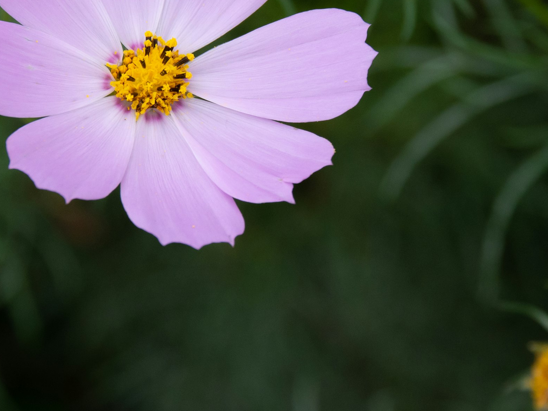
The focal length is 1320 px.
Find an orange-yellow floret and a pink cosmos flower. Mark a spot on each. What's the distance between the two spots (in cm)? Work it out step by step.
Orange-yellow floret: at (151, 75), depth: about 22.8 cm
Pink cosmos flower: at (151, 47), depth: about 23.0 cm
Gap in the image plane: about 0.5 cm
Depth gap = 23.0 - 22.8 = 0.2 cm
Straight-line distance = sqrt(gap in the image plane^2 + depth gap^2) = sqrt(0.5^2 + 0.2^2) = 0.5 cm
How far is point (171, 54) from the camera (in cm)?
22.9
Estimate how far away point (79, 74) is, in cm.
22.5
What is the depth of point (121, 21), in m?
0.230
